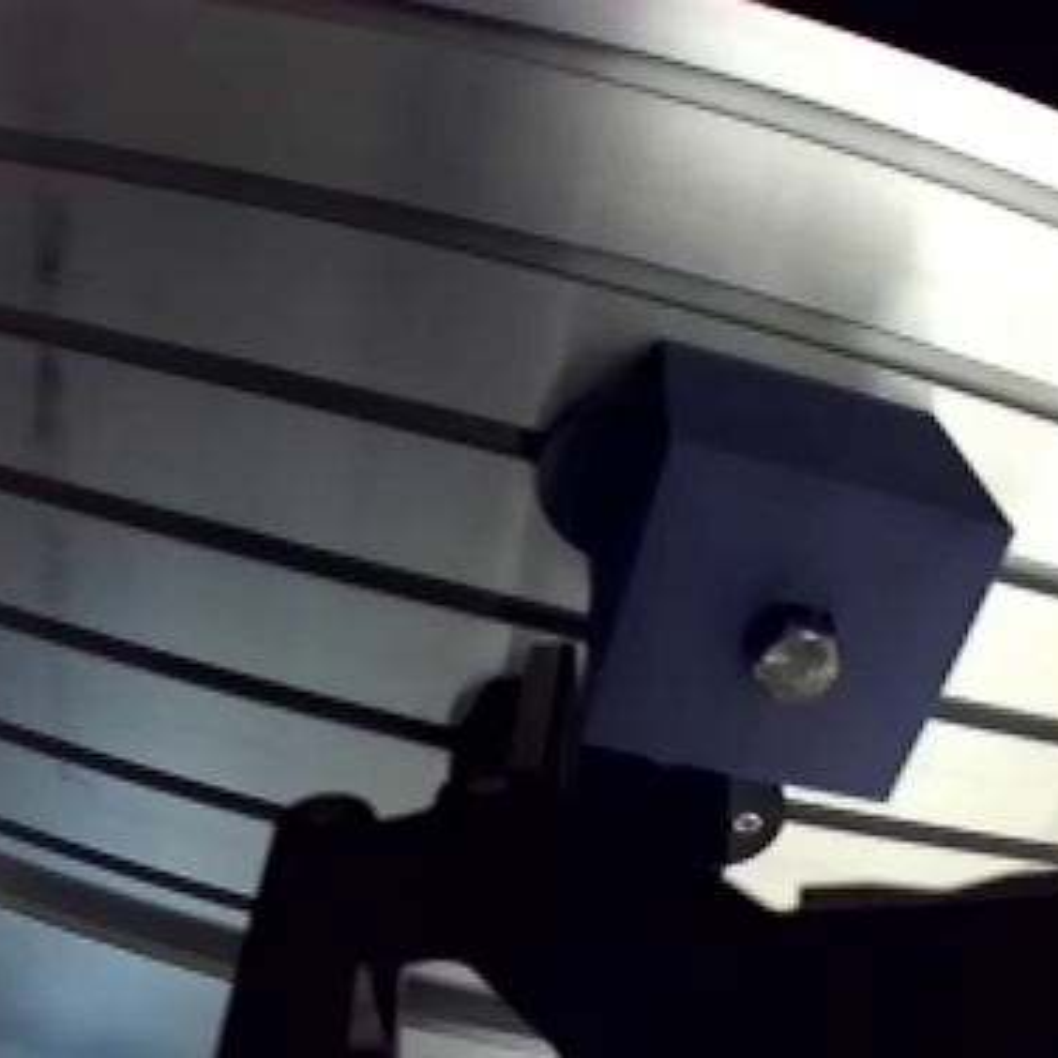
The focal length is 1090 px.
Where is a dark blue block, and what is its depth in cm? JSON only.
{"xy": [761, 493], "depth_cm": 21.1}
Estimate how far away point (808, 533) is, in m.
0.215
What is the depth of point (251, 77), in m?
0.235
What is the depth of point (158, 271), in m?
0.256
